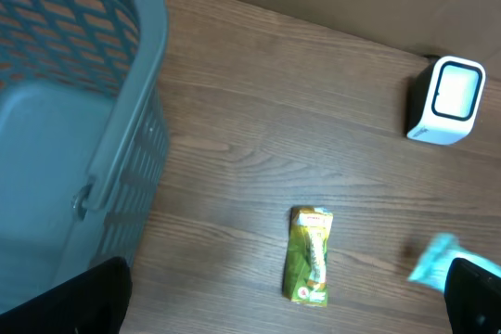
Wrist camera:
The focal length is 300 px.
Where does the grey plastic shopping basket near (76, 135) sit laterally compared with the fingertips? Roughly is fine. Left 29 centimeters
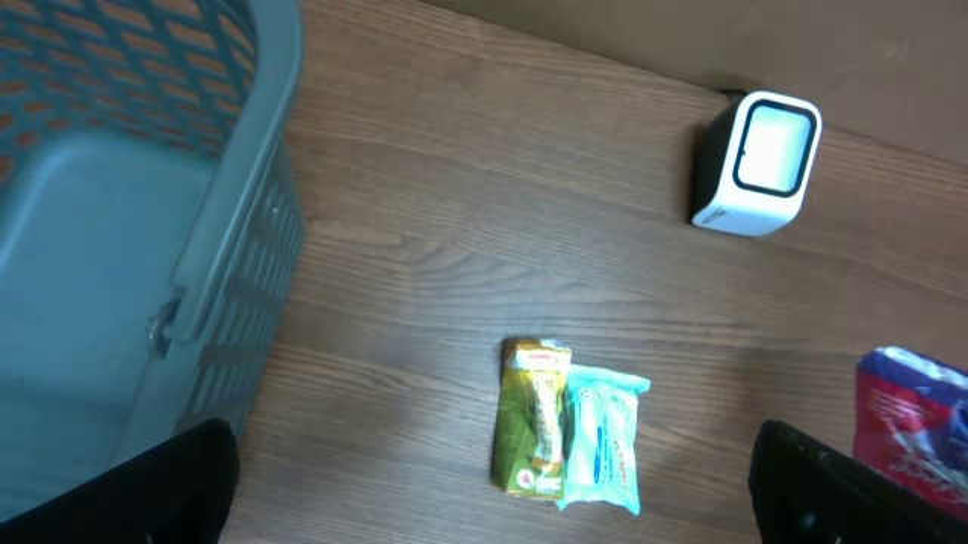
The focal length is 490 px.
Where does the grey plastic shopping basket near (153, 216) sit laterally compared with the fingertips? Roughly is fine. Left 29 centimeters
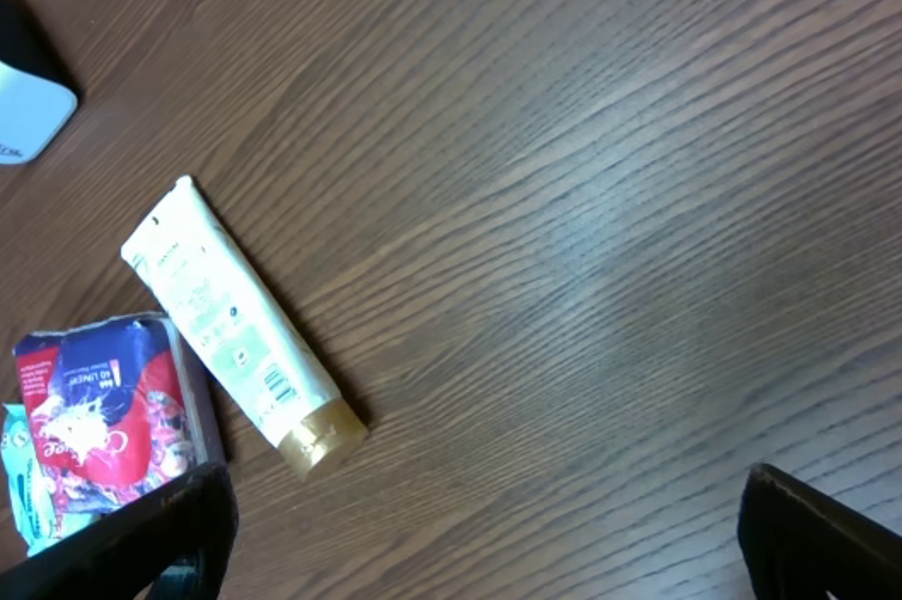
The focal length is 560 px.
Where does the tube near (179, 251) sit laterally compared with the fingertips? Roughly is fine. Left 20 centimeters
